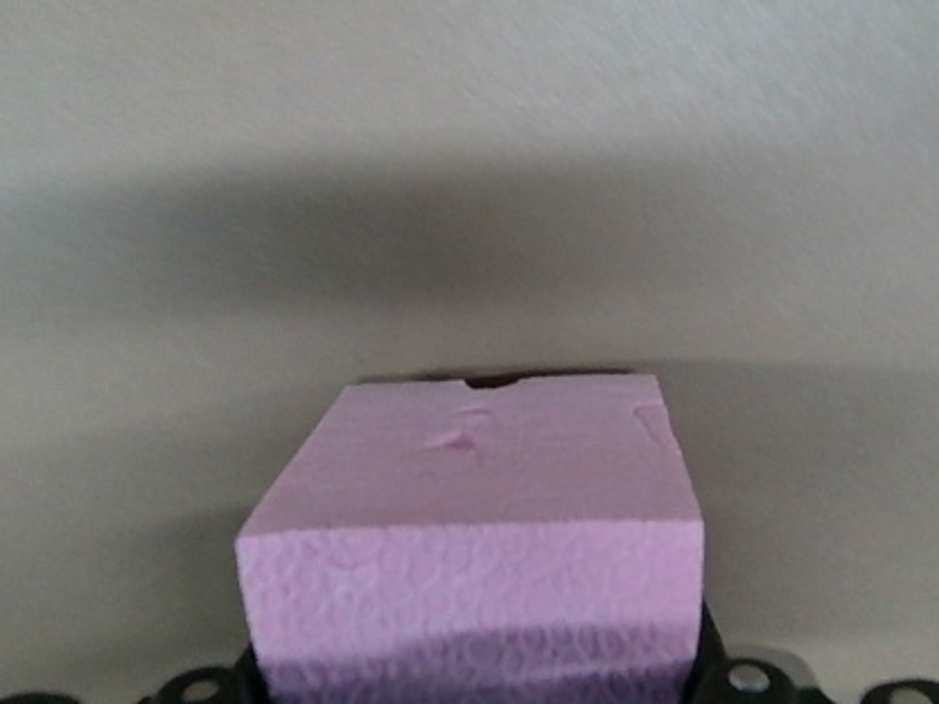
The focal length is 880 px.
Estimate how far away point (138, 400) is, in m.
0.181
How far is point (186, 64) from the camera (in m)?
0.169
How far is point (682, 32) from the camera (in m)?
0.167
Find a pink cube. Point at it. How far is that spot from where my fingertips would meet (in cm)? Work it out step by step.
Where the fingertips would meet: pixel (498, 592), depth ≈ 16.4 cm
Pink cube: pixel (472, 558), depth ≈ 11.2 cm
Forward = object depth - fingertip depth = 11.2 - 16.4 = -5.2 cm
Right of the fingertips ≈ 0.0 cm
Down from the fingertips ≈ -2.3 cm
Straight-line distance = √(forward² + right² + down²) = √((-5.2)² + 0.0² + (-2.3)²) = 5.7 cm
